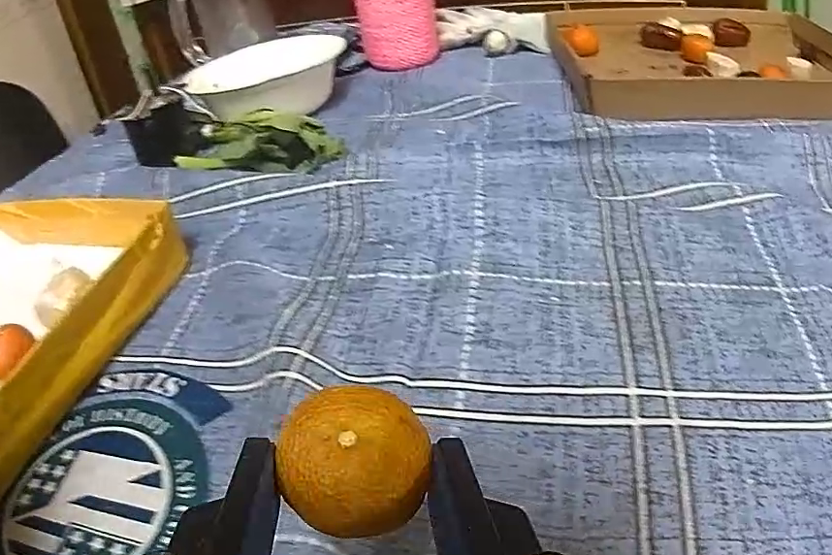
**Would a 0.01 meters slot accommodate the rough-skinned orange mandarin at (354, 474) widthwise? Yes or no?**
No

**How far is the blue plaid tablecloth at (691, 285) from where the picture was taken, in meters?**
Its depth is about 0.248 meters.

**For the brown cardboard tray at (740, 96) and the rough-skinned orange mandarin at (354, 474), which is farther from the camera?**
I'd go with the brown cardboard tray.

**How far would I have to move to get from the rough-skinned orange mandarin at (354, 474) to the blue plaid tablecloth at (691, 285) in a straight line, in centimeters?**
roughly 22.1 centimeters

